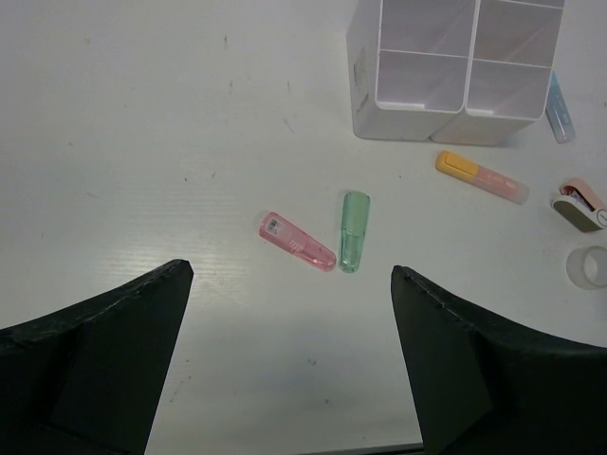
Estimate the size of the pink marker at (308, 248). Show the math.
Real size ~ 8.5 cm
Opposite edges: (263, 222), (335, 264)
Size in pixels = sqrt((335 - 263)**2 + (264 - 222)**2) = 83 px
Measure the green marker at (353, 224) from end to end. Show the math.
Real size ~ 8.6 cm
Opposite edges: (348, 272), (358, 191)
Size in pixels = sqrt((358 - 348)**2 + (272 - 191)**2) = 82 px
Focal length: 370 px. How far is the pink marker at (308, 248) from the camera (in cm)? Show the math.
Depth = focal length * real size / size in pixels = 370 * 8.5 / 83 = 37.9 cm
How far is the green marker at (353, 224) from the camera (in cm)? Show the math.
Depth = focal length * real size / size in pixels = 370 * 8.6 / 82 = 38.8 cm
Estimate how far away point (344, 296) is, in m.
0.384
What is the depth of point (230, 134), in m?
0.394
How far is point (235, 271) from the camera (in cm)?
36.8
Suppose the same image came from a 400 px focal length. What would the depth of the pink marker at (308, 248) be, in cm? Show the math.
Depth = focal length * real size / size in pixels = 400 * 8.5 / 83 = 41.0 cm
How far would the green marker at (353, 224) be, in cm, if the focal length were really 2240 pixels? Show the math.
Depth = focal length * real size / size in pixels = 2240 * 8.6 / 82 = 234.9 cm
